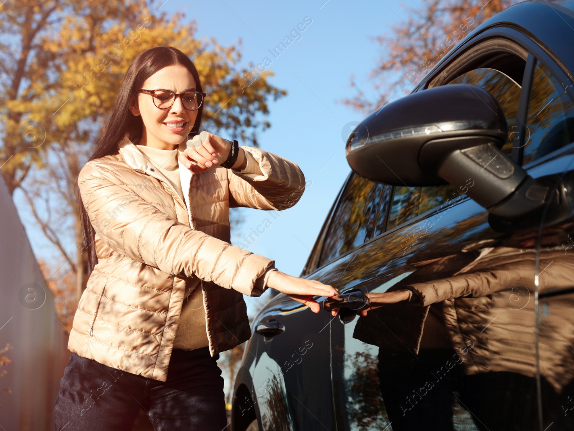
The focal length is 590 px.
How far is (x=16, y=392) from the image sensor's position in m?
7.59

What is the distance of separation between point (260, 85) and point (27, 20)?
448cm

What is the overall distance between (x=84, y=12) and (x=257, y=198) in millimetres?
9785

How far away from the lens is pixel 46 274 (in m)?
20.4

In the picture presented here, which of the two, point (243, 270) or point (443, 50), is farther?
point (443, 50)

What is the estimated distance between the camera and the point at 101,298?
77.0 inches

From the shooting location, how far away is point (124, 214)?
1812mm

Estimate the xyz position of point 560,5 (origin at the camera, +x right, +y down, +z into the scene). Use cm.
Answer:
(63, -48, 138)

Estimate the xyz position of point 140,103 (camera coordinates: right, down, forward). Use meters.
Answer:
(-0.56, -0.43, 2.25)

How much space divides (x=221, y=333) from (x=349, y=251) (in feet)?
1.93

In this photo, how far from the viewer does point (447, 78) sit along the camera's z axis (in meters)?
2.04

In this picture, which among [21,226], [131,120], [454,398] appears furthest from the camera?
[21,226]

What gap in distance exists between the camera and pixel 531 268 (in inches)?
40.2

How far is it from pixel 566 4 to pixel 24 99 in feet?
36.7

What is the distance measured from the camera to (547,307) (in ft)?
3.17

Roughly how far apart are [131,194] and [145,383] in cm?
63

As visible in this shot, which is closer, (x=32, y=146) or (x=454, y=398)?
(x=454, y=398)

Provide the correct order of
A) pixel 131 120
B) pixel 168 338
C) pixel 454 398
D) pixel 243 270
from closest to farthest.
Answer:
pixel 454 398, pixel 243 270, pixel 168 338, pixel 131 120

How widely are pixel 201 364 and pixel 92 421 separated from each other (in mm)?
402

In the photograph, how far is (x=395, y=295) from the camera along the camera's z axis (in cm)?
145

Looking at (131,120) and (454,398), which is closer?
(454,398)

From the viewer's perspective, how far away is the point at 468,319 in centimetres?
115

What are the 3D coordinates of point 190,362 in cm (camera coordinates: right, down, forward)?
(-34, 51, 205)
